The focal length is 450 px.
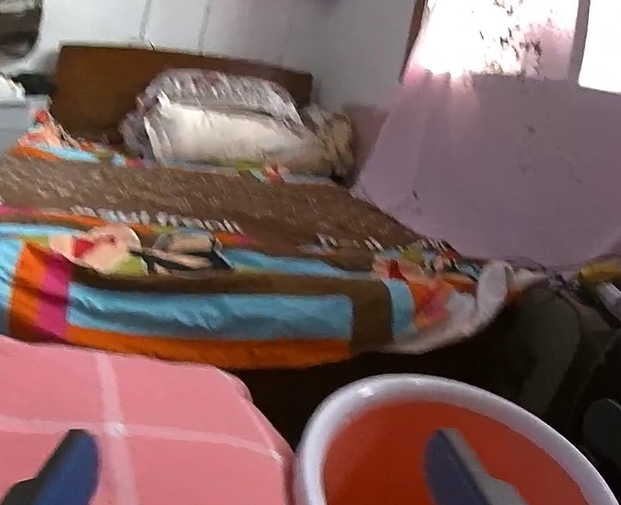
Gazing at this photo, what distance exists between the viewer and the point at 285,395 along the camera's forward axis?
60.3cm

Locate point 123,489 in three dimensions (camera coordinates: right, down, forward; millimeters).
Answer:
(-82, 105, 167)

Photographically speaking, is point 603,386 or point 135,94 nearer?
point 603,386

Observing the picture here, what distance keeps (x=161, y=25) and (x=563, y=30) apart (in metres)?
1.977

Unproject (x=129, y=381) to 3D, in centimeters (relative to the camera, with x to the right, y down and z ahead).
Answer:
(-11.1, 7.8, 25.1)

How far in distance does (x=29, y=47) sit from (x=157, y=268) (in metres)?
2.129

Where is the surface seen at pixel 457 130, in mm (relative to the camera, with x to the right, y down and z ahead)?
(512, -430, 1458)

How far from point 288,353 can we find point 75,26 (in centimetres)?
229.7

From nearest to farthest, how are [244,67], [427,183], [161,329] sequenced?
[161,329]
[427,183]
[244,67]

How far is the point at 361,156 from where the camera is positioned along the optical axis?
2.097m

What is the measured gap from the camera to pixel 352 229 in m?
1.254

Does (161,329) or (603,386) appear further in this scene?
(603,386)

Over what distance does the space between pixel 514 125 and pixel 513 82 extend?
148mm

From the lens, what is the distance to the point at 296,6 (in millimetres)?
2379

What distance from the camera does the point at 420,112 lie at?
1.632 m

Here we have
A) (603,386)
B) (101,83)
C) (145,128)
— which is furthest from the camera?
(101,83)

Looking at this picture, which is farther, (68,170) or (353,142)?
(353,142)

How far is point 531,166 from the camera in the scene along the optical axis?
118.2cm

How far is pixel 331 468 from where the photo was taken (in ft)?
1.049

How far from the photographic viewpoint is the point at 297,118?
205.2cm

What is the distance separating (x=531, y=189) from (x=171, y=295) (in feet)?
3.466

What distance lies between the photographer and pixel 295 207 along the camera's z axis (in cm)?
136.8

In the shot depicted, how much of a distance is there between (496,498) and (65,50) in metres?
2.526
